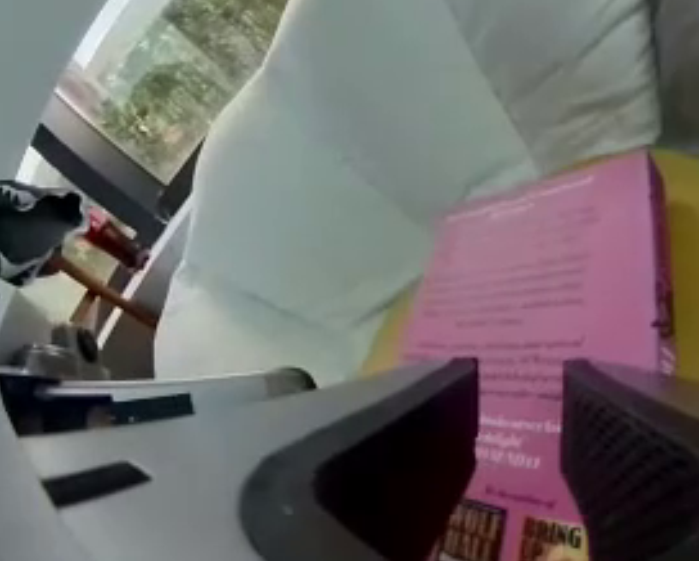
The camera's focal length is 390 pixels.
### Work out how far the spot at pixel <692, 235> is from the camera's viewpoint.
Around 16.1 centimetres.

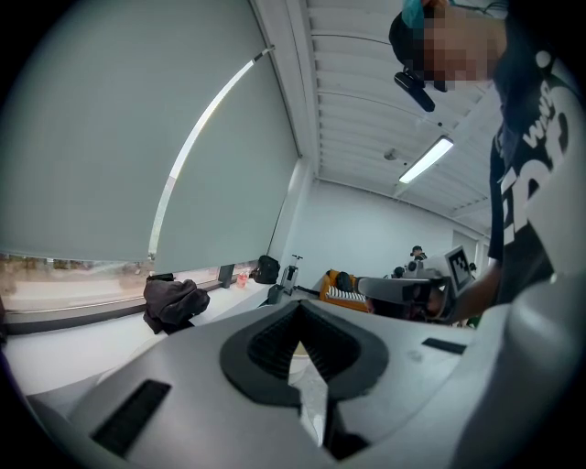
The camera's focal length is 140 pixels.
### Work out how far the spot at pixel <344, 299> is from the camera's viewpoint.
Around 226.6 centimetres.

